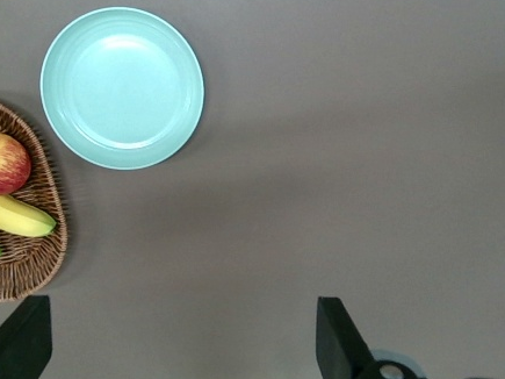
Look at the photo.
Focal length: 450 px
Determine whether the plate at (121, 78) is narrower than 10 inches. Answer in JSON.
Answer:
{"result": true}
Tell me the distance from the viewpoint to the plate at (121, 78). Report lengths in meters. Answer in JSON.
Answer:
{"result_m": 0.565}
